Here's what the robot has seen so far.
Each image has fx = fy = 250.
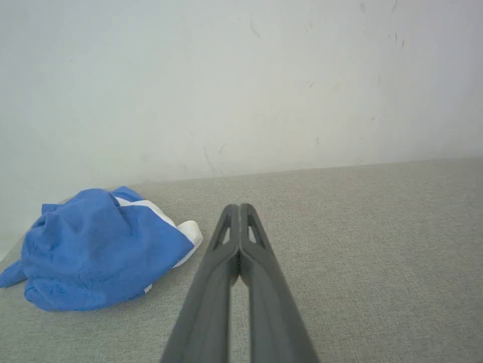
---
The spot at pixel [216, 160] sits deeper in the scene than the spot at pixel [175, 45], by one hundred forty-three millimetres.
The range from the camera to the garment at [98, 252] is two hundred seventeen millimetres.
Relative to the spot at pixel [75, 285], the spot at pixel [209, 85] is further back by two hundred seventy-seven millimetres.
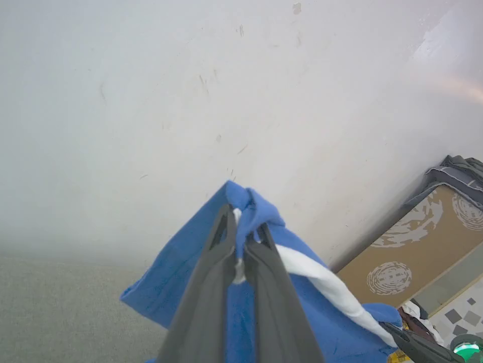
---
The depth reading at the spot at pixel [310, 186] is six hundred sixty-four millimetres.
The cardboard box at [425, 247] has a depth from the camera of eight hundred seventy-three millimetres.
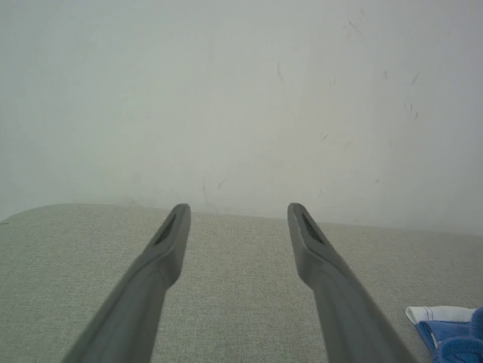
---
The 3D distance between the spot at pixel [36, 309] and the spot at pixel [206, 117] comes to three hundred sixty-five millimetres.
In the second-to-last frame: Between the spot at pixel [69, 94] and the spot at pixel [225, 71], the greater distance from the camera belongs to the spot at pixel [225, 71].
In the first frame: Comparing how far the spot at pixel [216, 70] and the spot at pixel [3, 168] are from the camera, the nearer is the spot at pixel [216, 70].
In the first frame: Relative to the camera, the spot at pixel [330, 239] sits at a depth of two hundred eighty-seven millimetres.
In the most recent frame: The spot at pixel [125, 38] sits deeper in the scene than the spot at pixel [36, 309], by one hundred eighty-nine millimetres.
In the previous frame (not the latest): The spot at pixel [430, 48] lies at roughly five hundred thirty-four millimetres from the camera.
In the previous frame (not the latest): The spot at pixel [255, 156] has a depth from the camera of five hundred twenty millimetres.
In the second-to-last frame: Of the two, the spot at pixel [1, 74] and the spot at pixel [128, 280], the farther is the spot at pixel [128, 280].
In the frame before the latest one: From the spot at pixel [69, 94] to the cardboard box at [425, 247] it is one thousand one hundred twelve millimetres.
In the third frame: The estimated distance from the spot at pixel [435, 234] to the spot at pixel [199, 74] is five hundred eighteen millimetres.
